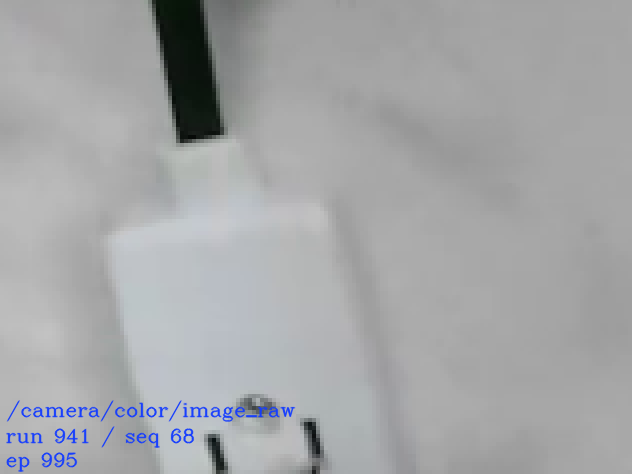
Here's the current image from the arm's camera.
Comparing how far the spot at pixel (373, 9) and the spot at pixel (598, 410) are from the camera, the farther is the spot at pixel (598, 410).
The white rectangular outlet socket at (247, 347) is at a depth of 12 cm.
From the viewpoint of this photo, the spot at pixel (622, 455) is 13 cm away.
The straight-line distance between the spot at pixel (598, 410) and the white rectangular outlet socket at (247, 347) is 5 cm.
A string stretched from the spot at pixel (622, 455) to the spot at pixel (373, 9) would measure 7 cm.
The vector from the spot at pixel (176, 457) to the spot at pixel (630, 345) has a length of 6 cm.
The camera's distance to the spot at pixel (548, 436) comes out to 13 cm.
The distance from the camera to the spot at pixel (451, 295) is 12 cm.
